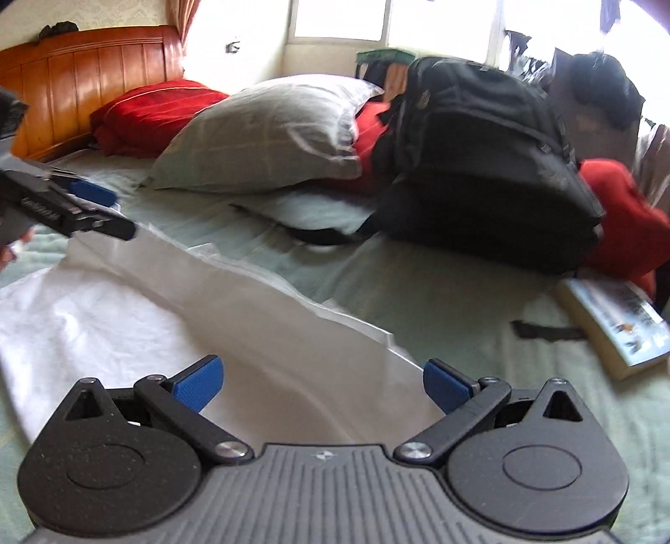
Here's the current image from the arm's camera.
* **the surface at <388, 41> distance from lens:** 1681 mm
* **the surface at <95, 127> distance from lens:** 802 mm
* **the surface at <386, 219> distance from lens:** 422 mm
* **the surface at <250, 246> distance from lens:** 386 mm
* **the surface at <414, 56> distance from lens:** 1215 mm
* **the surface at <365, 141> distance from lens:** 518 mm
